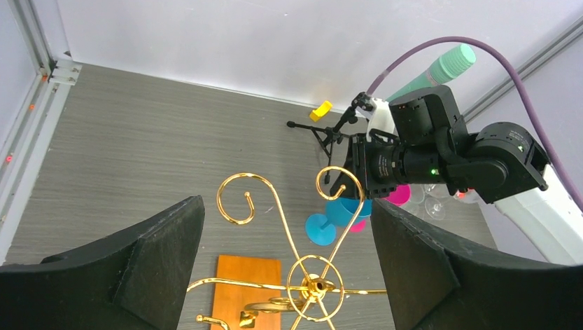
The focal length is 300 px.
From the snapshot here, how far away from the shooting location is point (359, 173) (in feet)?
1.447

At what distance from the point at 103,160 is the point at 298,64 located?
0.496m

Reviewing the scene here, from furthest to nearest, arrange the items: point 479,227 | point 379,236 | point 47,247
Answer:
1. point 479,227
2. point 47,247
3. point 379,236

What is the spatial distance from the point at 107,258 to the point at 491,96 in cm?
111.7

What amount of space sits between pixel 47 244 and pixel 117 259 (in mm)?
547

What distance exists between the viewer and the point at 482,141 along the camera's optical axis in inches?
12.62

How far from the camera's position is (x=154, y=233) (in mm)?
96

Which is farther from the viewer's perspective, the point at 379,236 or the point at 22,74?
the point at 22,74

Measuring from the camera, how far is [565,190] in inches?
12.66

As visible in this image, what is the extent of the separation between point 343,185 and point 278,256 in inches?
9.64

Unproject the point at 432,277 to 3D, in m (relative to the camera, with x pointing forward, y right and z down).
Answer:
(0.084, 0.040, 0.031)

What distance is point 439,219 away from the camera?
0.828m

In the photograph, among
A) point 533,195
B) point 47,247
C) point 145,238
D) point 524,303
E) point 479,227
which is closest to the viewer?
point 524,303

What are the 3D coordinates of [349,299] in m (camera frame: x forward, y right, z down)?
(0.617, 0.119, 0.276)

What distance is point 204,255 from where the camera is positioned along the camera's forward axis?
560mm

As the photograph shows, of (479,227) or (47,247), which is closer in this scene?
(47,247)

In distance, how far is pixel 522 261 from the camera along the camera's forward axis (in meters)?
0.069

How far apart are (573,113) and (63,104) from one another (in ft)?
3.880

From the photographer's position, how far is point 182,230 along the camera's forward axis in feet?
0.392

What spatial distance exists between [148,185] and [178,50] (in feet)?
1.064

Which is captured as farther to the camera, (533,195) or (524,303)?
(533,195)

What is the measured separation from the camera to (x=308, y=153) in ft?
2.569

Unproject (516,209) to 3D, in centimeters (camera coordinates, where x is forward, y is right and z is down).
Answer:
(32.3, 24.2, 4.8)
